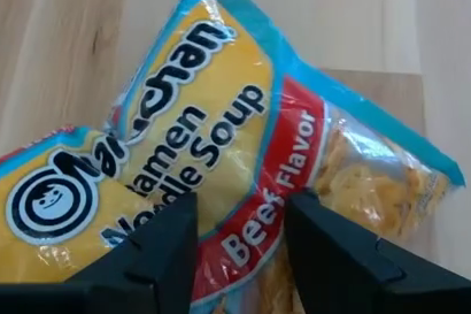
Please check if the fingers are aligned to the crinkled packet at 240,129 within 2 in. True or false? True.
